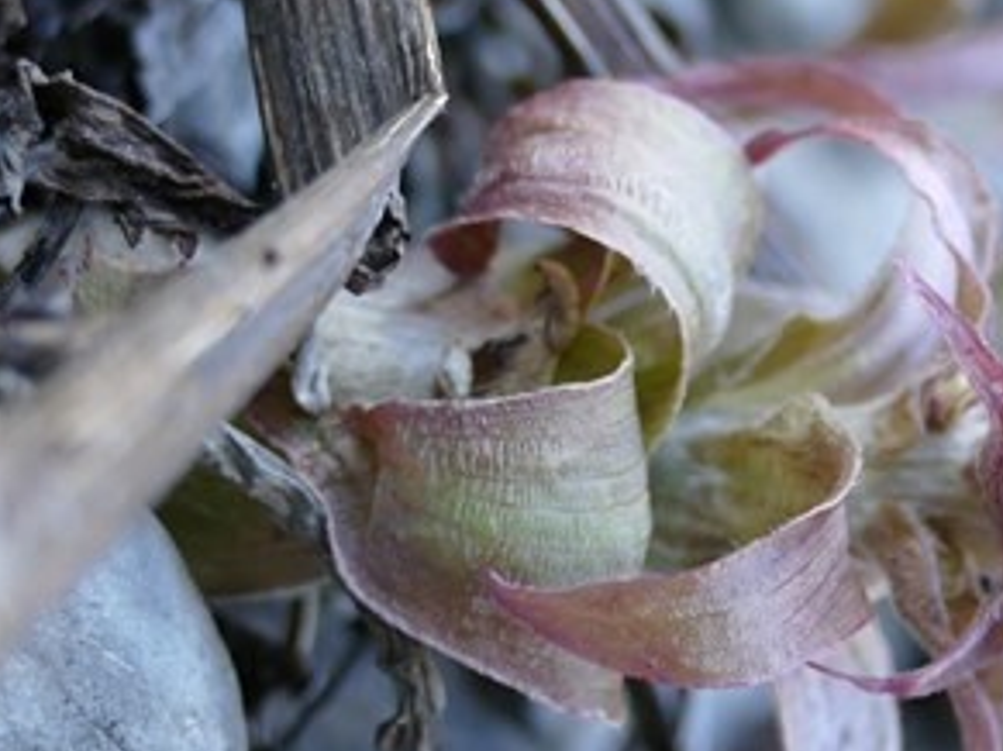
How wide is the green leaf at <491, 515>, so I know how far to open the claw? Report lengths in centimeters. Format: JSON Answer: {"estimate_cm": 1.4}
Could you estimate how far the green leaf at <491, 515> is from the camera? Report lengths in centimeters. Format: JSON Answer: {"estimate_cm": 14.9}
